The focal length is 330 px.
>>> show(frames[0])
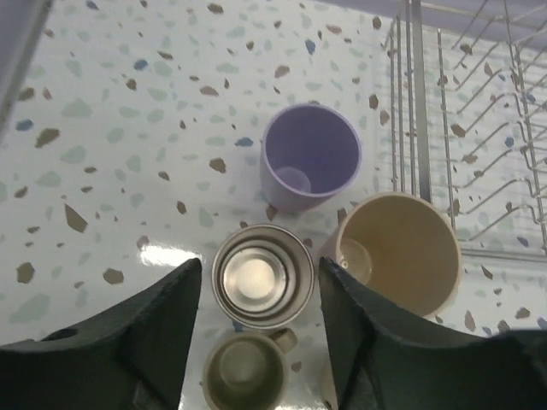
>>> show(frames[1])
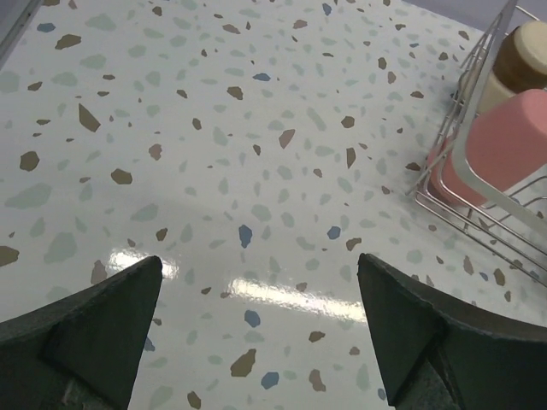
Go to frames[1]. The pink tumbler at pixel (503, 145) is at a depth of 0.275 m.
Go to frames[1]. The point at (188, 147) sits 0.324 m from the camera.
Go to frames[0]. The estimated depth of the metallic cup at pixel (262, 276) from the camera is 0.327 m.
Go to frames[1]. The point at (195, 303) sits 0.279 m from the camera.
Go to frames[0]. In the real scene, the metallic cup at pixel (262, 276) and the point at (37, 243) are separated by 0.212 m, point to point.
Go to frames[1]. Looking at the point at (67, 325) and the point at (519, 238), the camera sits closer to the point at (67, 325).
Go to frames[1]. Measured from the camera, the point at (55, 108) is 0.304 m away.
